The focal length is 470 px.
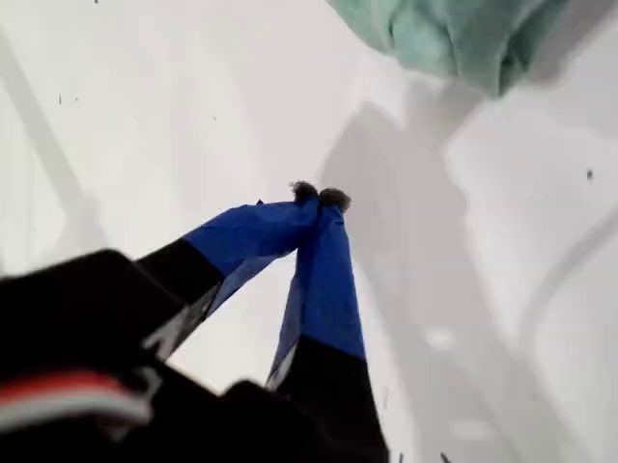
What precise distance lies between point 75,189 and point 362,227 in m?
0.241

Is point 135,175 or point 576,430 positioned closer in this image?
point 576,430

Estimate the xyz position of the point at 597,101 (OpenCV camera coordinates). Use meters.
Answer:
(0.111, -0.049, 0.182)

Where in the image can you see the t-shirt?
(454,35)

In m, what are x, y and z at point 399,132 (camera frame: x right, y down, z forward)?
(0.044, -0.047, 0.223)

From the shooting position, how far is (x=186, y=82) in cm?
28.6

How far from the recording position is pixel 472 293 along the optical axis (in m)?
0.221

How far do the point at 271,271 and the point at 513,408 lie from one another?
5.61 inches

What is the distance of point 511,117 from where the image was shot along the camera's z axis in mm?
199

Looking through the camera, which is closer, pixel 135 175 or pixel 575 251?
pixel 575 251

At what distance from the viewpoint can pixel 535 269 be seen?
0.204 m

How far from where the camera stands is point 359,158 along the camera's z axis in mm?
237

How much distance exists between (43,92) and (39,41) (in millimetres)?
36

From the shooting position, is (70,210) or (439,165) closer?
(439,165)

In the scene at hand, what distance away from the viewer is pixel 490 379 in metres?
0.221

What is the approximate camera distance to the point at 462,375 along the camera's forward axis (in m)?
0.229

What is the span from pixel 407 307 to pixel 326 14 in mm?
150

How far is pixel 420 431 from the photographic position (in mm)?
247
